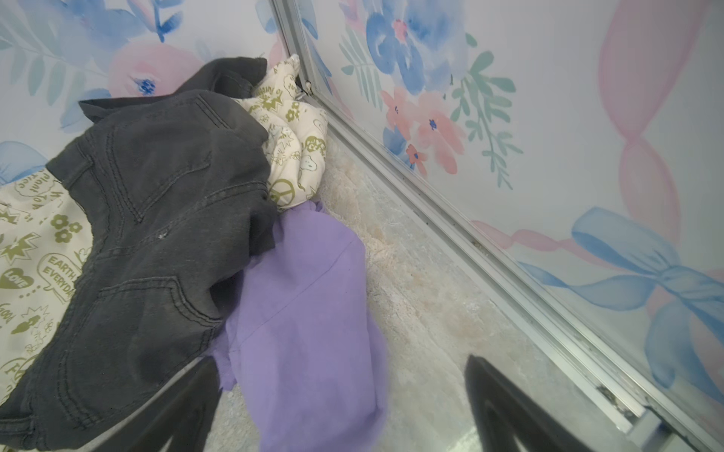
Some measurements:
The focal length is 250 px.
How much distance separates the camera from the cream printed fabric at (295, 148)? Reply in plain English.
Roughly 30.3 cm from the viewpoint.

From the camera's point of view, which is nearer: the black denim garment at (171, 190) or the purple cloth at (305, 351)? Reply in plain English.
The purple cloth sits closer.

